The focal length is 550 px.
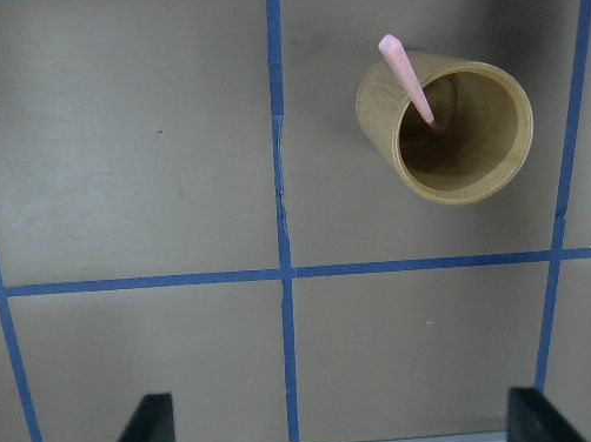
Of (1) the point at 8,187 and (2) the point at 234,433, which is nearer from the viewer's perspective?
(1) the point at 8,187

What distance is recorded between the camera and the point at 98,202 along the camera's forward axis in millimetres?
443

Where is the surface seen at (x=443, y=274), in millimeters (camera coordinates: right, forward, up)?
(129, 481, -47)

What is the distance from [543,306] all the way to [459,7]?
0.274 metres

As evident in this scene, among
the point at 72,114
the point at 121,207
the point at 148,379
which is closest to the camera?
the point at 72,114

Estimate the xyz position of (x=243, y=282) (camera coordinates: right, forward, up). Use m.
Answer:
(-0.045, 0.474, -0.053)

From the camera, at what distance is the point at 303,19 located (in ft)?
1.309

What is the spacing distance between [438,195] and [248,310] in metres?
0.228

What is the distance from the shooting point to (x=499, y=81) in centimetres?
30.1

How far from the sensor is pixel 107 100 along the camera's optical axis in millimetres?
414

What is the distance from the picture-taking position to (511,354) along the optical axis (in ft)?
1.688

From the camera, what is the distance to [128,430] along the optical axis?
12.5 centimetres

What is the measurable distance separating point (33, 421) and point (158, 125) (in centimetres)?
31.1

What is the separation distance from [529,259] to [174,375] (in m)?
0.334

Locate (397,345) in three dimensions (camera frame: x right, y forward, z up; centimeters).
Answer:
(9.3, 50.5, -11.4)

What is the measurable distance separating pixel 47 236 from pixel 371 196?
26.8 cm

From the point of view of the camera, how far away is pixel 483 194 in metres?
0.318

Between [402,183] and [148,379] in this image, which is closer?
[402,183]

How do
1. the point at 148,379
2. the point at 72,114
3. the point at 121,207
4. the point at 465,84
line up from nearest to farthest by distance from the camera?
the point at 465,84
the point at 72,114
the point at 121,207
the point at 148,379

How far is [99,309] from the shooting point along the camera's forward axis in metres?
0.477

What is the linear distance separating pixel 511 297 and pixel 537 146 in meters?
0.139

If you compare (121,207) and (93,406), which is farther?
(93,406)

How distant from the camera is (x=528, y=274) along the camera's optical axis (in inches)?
19.08
